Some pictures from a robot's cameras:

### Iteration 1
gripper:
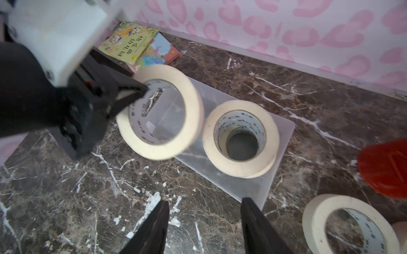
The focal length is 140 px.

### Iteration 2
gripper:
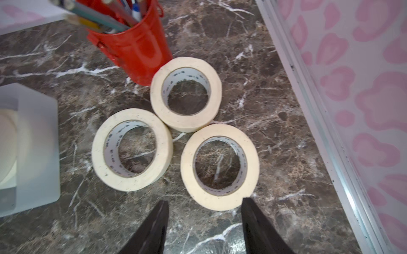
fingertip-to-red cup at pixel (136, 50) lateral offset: 9cm left
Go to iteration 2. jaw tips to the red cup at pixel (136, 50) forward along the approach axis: 15cm
